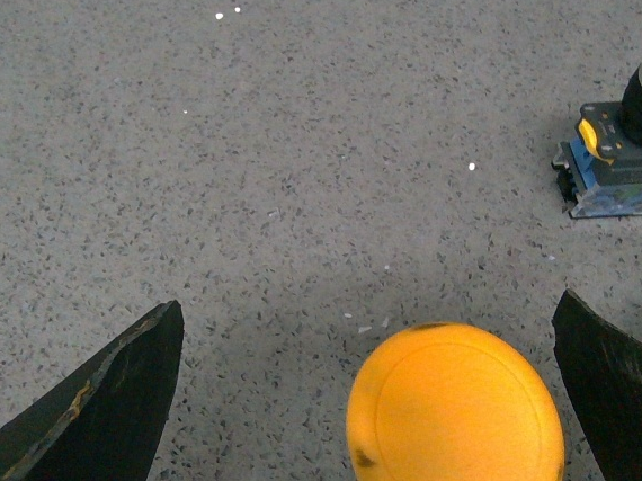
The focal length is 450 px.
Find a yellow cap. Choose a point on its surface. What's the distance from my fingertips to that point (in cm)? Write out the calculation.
Where the fingertips would meet: pixel (358, 312), depth ≈ 10.2 cm
Yellow cap: pixel (448, 404), depth ≈ 7.8 cm
Forward = object depth − fingertip depth = 7.8 − 10.2 = -2.4 cm
Right of the fingertips ≈ 1.4 cm
Down from the fingertips ≈ 1.1 cm
Straight-line distance = √(forward² + right² + down²) = √((-2.4)² + 1.4² + 1.1²) = 3.0 cm
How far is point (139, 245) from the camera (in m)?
0.187
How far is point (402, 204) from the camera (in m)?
0.190
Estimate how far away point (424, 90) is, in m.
0.225
